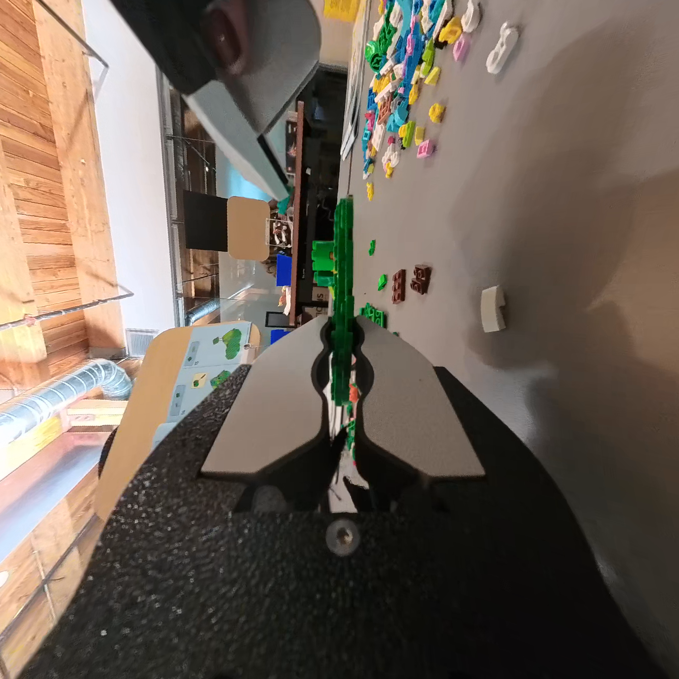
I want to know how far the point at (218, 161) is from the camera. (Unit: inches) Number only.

136.9

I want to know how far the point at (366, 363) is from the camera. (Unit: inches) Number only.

3.8

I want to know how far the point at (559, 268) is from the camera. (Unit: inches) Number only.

3.4

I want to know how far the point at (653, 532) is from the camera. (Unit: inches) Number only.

2.4

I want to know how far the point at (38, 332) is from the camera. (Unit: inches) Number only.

99.7

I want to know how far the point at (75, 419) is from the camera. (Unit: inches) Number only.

105.9

